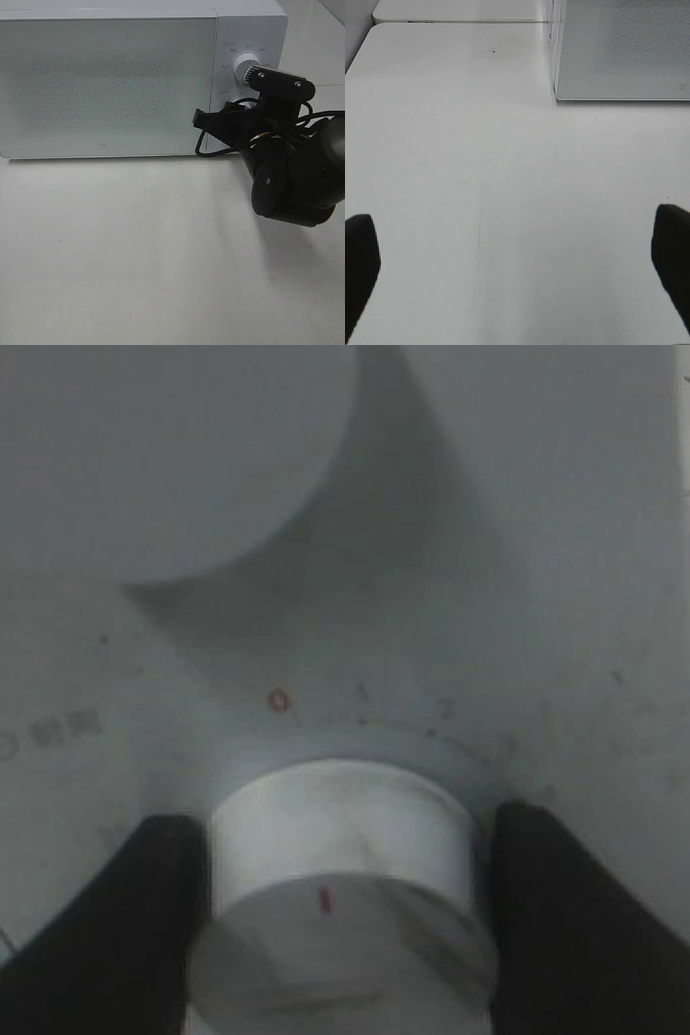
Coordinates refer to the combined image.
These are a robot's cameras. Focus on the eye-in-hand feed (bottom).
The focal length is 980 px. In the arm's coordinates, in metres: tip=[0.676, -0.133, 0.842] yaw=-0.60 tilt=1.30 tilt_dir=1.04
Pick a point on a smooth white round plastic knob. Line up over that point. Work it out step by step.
Smooth white round plastic knob: at (333, 931)
Spot straight below the gripper: (337, 880)
Gap right in the picture ≈ 0.000 m
Gap up in the picture ≈ -0.011 m
Picture right, in the arm's axes = (cos(yaw), sin(yaw)) = (cos(-0.60), sin(-0.60)) = (0.825, -0.565)
Picture up, in the arm's axes = (-sin(yaw), cos(yaw)) = (0.565, 0.825)
Move = gap right * picture right + gap up * picture up = 0.000 * (0.825, -0.565) + (-0.011) * (0.565, 0.825) = (-0.006, -0.009) m
Target = tip + move = (0.676, -0.133) + (-0.006, -0.009) = (0.670, -0.142) m
Distance to move = sqrt((-0.006)^2 + (-0.009)^2) = 0.011 m
Lined up before moving (within 0.02 m)? 0.011 < 0.02, so yes
